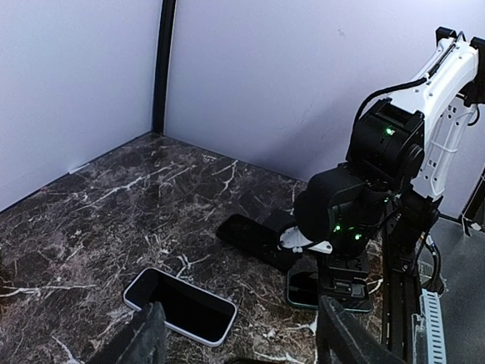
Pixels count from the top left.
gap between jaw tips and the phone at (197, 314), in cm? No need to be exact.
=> about 30 cm
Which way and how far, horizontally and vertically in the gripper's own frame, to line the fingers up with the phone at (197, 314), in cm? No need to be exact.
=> 5 cm left and 24 cm down
